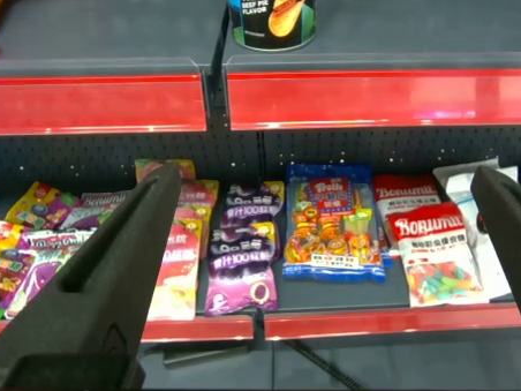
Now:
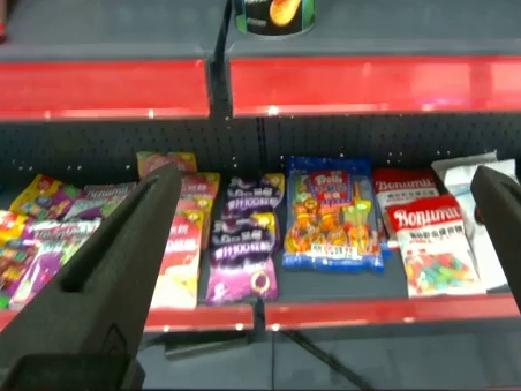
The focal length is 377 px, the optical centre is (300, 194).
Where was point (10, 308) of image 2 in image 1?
[5, 319]
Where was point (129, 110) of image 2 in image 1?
[126, 122]
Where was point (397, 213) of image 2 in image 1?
[398, 222]
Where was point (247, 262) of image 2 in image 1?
[246, 272]
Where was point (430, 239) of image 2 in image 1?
[432, 248]
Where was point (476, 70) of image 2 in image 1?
[477, 83]
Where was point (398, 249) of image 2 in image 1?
[399, 258]
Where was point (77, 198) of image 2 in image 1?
[74, 207]
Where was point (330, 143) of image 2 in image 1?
[330, 151]
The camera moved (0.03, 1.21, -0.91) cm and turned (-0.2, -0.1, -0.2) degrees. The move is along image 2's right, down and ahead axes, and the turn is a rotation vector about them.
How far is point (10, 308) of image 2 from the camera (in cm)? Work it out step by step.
Same point in image 1: (5, 319)
Lens distortion: small
Without the rotation = (5, 319) rotated by (0.2, 0.1, 0.2) degrees = (6, 316)
Disparity in y = 316 − 308 = 8 px, too small to triangulate
Estimated depth ≈ 58.0 cm
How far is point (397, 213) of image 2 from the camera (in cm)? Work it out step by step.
Same point in image 1: (398, 222)
Lens distortion: small
Without the rotation = (398, 222) rotated by (0.2, 0.1, 0.2) degrees = (399, 221)
Disparity in y = 221 − 213 = 8 px, too small to triangulate
Estimated depth ≈ 63.3 cm
